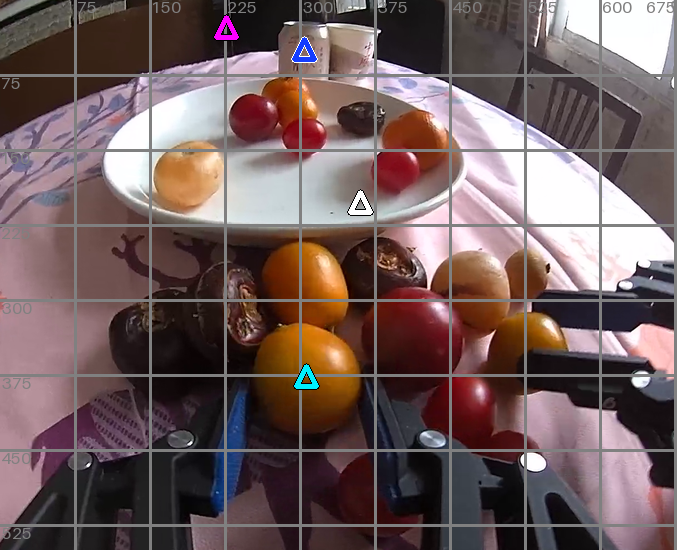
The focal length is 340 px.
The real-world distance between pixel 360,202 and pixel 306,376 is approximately 13.4 centimetres.
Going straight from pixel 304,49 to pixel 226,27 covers 81.0 centimetres.
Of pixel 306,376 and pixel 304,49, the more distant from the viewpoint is pixel 304,49.
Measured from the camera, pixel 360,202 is 20.8 centimetres away.
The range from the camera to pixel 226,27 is 85.6 centimetres.
